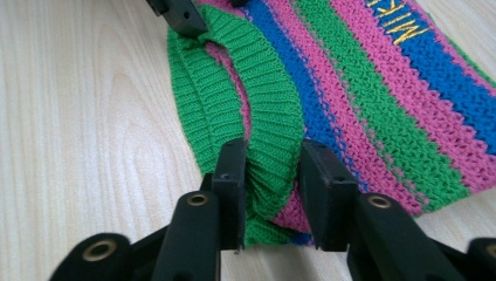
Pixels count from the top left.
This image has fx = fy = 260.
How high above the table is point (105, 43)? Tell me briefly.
Its height is 0.000 m.
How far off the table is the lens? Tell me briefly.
The camera is at 0.117 m.
